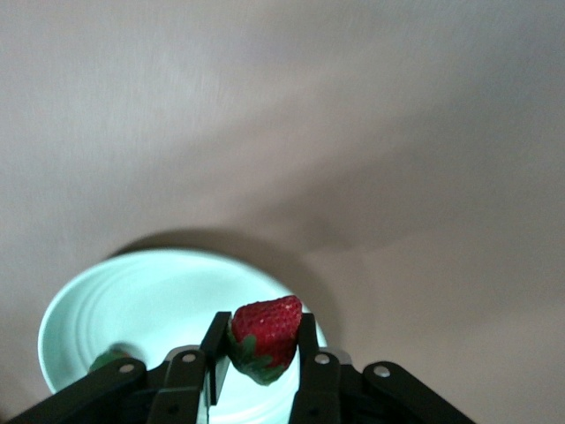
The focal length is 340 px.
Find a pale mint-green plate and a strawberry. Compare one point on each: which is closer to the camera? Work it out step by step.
Pale mint-green plate: at (150, 300), depth ≈ 23.5 cm
Strawberry: at (263, 327), depth ≈ 13.3 cm
Depths: 13.3 < 23.5
Closer to the camera: strawberry
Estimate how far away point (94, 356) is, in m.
0.252
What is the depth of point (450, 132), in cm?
19.4
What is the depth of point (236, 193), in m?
0.208
